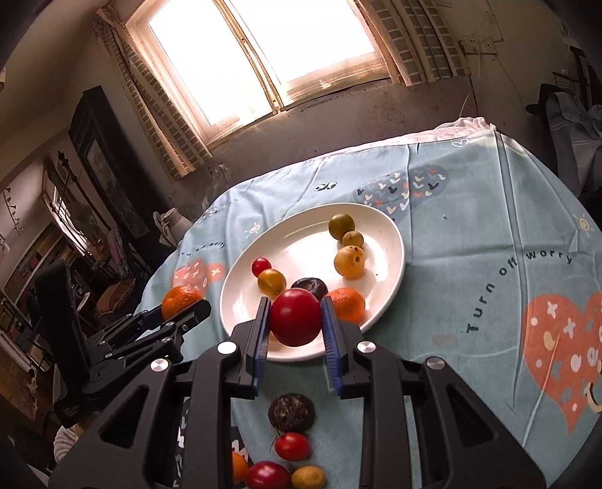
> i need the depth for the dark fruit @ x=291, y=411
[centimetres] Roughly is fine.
The depth is 17 centimetres.
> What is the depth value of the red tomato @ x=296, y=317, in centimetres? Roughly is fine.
Roughly 10 centimetres from the viewpoint.
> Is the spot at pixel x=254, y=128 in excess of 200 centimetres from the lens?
No
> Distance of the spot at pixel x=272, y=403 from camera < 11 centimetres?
No
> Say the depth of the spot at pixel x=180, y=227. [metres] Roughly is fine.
Maybe 1.04 metres.
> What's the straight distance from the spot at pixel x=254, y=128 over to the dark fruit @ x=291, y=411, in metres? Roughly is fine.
Just about 1.18 metres.
